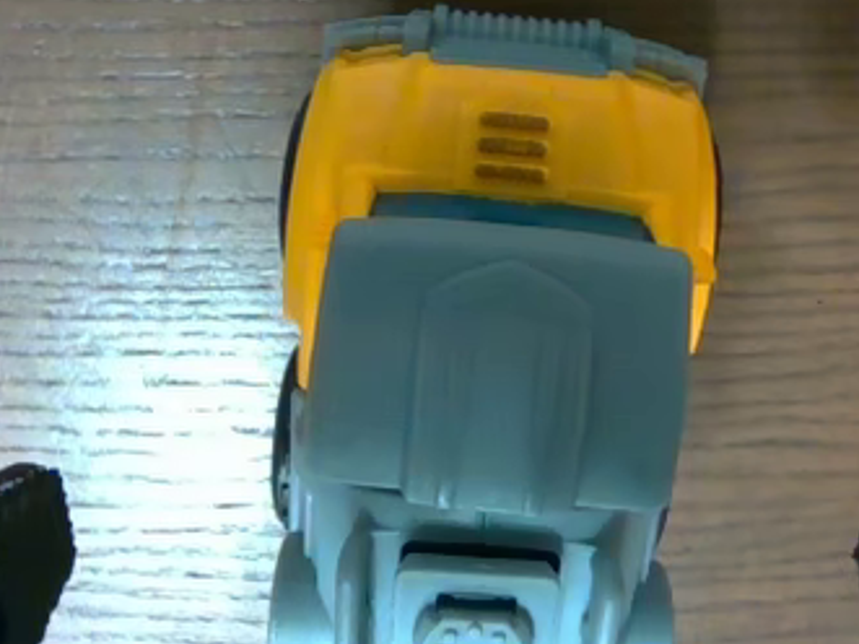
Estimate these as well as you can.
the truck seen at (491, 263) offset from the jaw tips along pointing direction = 0.6 cm
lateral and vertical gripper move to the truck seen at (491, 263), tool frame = 0.4 cm right / 3.2 cm up
